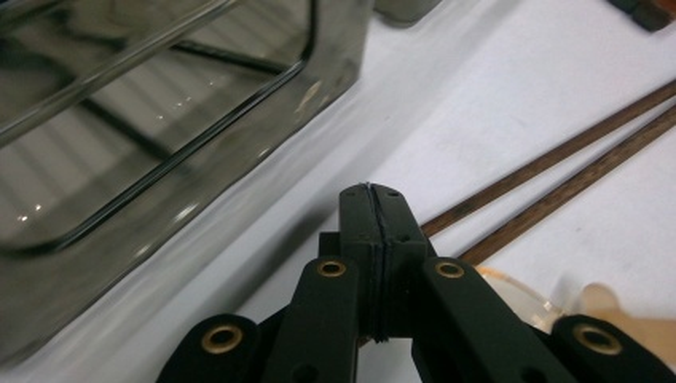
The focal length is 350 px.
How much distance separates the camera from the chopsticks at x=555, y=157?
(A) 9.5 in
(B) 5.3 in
(B) 5.3 in
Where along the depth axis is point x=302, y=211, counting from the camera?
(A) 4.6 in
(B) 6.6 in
(A) 4.6 in
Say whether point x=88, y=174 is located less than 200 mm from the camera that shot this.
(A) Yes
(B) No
(A) Yes
